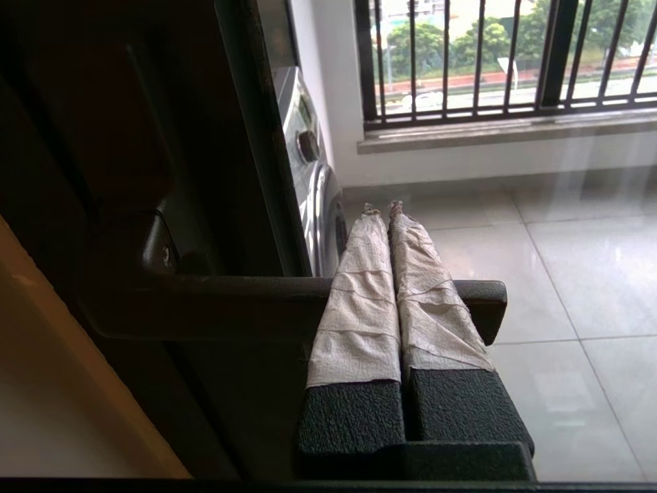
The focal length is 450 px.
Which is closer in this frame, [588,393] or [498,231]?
[588,393]

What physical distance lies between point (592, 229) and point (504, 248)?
35.5cm

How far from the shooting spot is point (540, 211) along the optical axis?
1.741 m

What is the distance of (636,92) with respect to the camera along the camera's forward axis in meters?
1.727

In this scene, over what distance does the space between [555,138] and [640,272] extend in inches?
23.01

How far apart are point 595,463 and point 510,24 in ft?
4.875

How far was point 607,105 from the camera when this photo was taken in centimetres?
175.3

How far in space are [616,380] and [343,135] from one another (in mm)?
1207

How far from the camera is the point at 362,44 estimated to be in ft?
5.593

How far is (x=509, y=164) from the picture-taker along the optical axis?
69.17 inches

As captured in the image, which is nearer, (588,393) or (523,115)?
(588,393)

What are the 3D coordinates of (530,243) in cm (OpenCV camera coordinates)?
(74.7, -1.1, 161.9)

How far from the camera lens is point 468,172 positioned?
178.2 cm

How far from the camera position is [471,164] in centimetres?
176.3

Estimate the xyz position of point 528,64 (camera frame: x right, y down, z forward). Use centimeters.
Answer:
(78.0, -71.1, 170.5)

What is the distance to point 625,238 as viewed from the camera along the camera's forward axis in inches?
62.14

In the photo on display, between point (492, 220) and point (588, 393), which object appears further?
point (492, 220)
